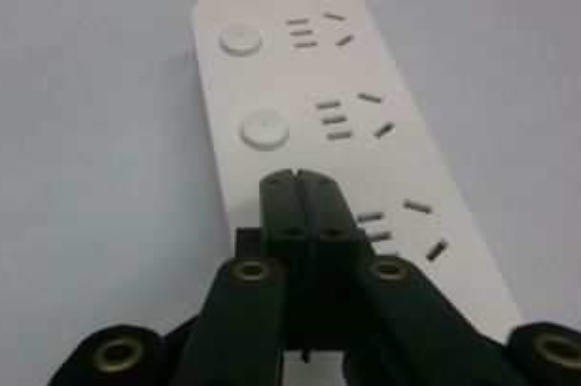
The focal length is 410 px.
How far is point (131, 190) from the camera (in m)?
0.15
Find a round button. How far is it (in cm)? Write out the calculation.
Pixel: (241, 38)
Edges: (220, 39), (260, 39)
Span in the image = 260 − 220 = 40 px
True span ≈ 1.4 cm
Distance from the camera = focal length × true span ÷ span in the image = 410 × 1.4 ÷ 40 = 14.3 cm
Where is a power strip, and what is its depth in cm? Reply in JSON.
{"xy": [313, 108], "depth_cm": 13.4}
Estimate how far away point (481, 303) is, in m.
0.10
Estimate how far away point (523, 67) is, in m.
0.19
